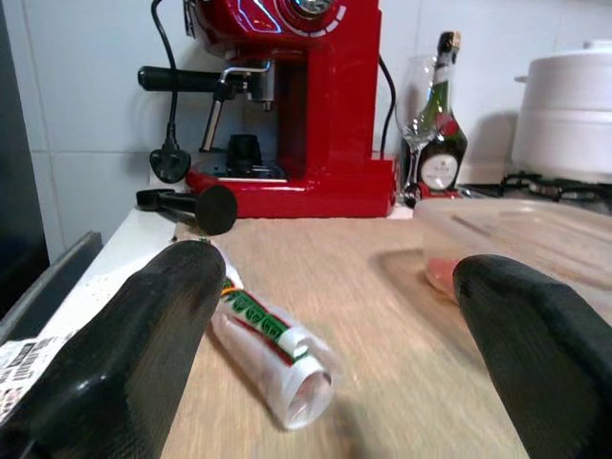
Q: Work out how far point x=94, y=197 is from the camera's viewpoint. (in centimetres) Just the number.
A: 61
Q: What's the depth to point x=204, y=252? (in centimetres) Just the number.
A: 9
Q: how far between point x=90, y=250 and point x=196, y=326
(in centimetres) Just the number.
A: 57
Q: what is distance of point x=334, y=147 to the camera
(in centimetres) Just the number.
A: 45
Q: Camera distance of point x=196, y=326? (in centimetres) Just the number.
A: 9
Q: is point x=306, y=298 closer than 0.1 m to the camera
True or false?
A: false
